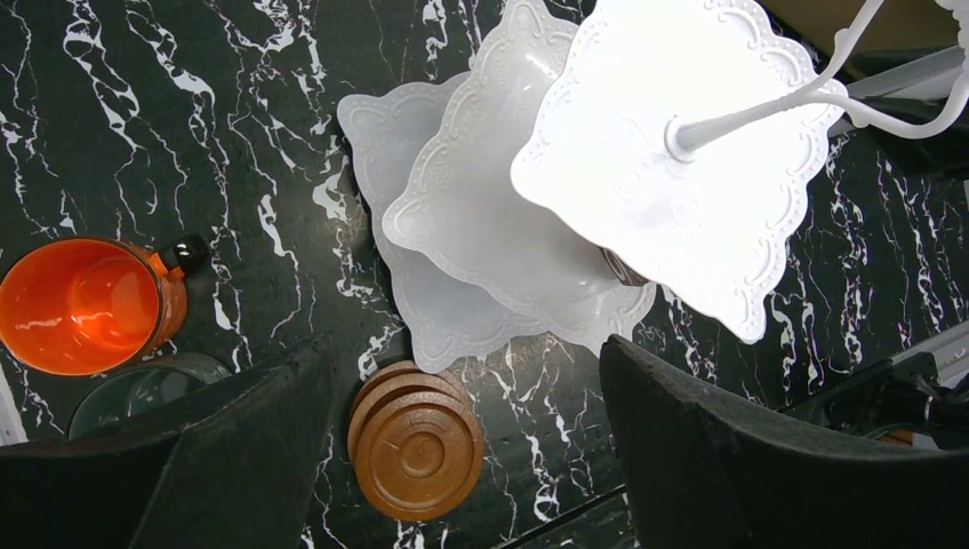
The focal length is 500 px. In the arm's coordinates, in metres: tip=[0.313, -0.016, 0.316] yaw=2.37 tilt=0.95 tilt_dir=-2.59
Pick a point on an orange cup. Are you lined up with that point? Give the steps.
Orange cup: at (91, 292)
Spot straight below the gripper: (359, 307)
Offset right in the image ≈ -0.197 m
Offset up in the image ≈ 0.012 m
Image right, in the arm's axes = (cos(yaw), sin(yaw)) = (cos(2.37), sin(2.37)) = (-0.717, 0.697)
Image up, in the arm's axes = (-sin(yaw), cos(yaw)) = (-0.697, -0.717)
Move = offset right · image right + offset up · image up = -0.197 · (-0.717, 0.697) + 0.012 · (-0.697, -0.717) = (0.133, -0.146) m
Goal = tip + move = (0.313, -0.016) + (0.133, -0.146) = (0.446, -0.162) m
Length of the move = √(0.133² + (-0.146)²) = 0.197 m
Lined up (within 0.02 m)? 0.197 ≥ 0.02, so no
